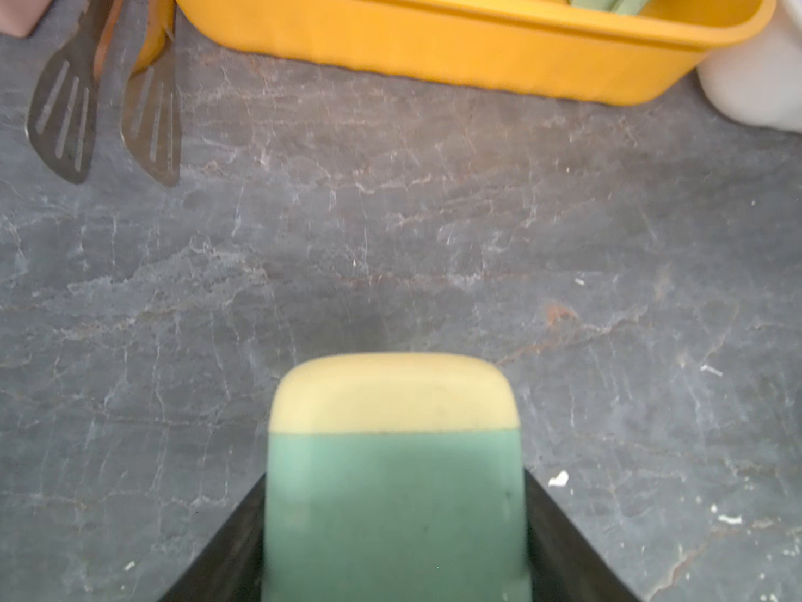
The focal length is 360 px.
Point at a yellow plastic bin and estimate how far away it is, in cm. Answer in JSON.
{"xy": [449, 15], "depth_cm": 18.0}
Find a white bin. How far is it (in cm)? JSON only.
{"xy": [797, 81], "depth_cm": 21.9}
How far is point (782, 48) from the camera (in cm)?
21.2
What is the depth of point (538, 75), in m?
0.221
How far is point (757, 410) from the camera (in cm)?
21.6
